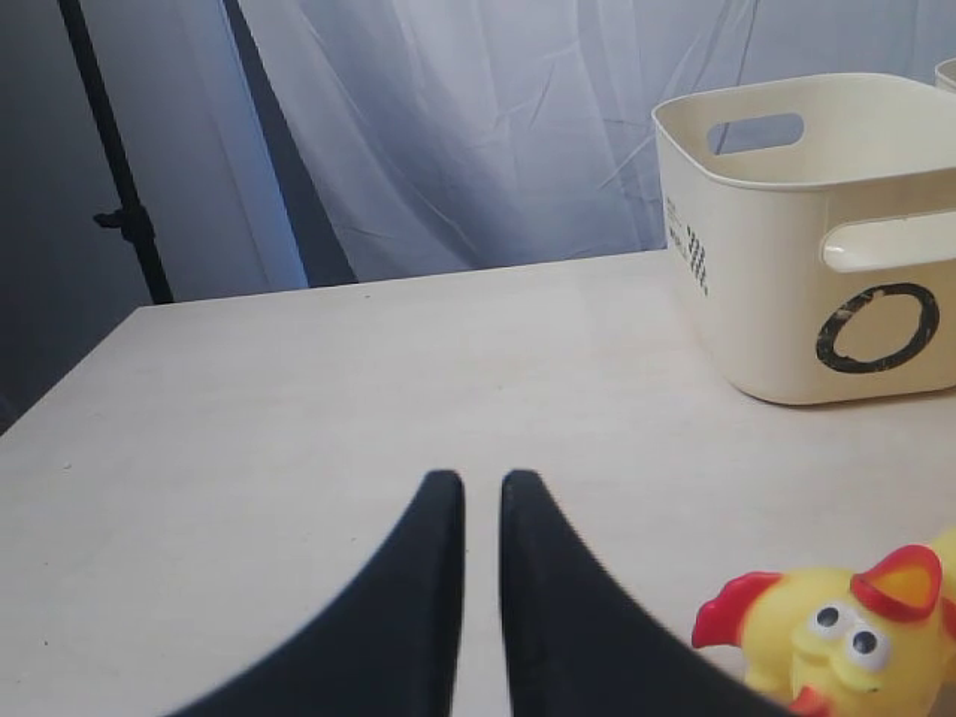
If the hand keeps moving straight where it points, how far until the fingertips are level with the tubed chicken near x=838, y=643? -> Around 8.2 cm.
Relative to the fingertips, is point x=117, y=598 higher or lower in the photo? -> Lower.
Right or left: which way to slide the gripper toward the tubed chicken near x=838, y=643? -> Right.
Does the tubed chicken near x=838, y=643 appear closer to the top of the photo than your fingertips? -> No.
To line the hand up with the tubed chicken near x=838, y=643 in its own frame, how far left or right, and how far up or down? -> 11.2 cm right / 10.3 cm down.
